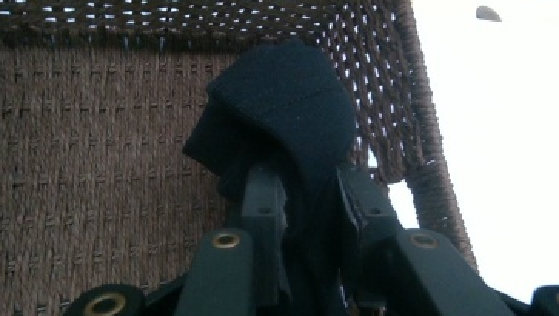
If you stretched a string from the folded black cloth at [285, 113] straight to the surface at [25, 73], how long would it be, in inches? Approximately 8.6 inches.
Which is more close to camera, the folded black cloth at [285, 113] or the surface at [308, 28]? The folded black cloth at [285, 113].
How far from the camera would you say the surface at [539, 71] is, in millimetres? Approximately 443 millimetres.
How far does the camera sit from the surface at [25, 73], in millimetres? Approximately 223 millimetres.
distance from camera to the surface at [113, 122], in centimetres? Approximately 23.3 centimetres.
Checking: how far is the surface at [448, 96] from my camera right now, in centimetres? Approximately 36.9 centimetres.
